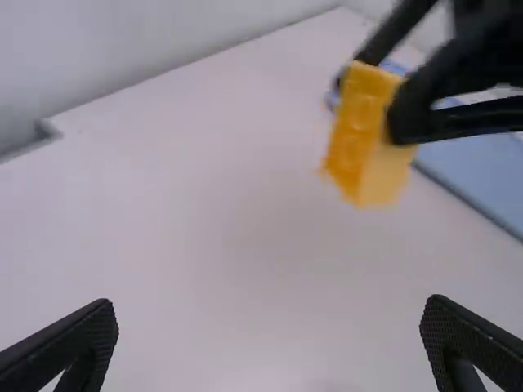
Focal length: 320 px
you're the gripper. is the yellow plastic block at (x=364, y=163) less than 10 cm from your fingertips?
Yes.

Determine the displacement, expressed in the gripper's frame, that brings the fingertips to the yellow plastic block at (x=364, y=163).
Right by 3.3 cm; up by 3.5 cm; forward by 3.5 cm.

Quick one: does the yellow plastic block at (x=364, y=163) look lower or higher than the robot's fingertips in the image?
Higher.

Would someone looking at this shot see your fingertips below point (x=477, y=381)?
No.

